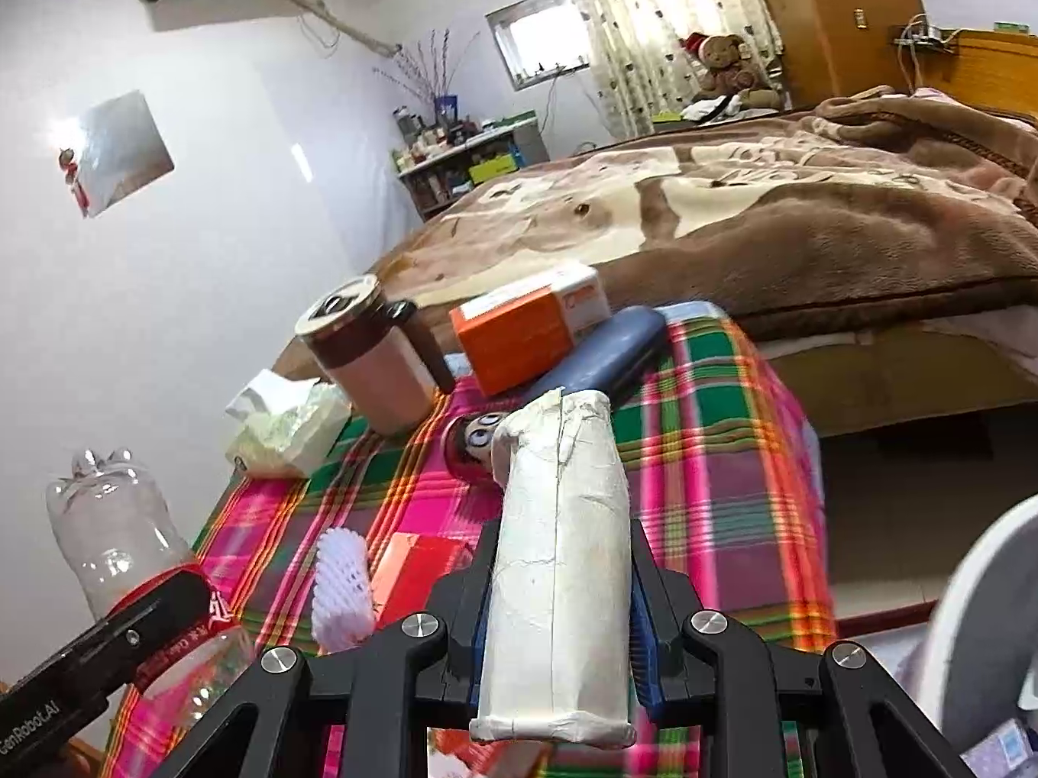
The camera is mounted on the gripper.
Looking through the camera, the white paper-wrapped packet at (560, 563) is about 8.6 centimeters away.
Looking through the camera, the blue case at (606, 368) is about 34.5 centimeters away.
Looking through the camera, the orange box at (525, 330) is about 37.9 centimeters away.
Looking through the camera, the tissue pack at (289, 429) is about 41.0 centimeters away.
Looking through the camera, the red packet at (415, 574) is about 26.2 centimeters away.
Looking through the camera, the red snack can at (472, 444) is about 29.4 centimeters away.
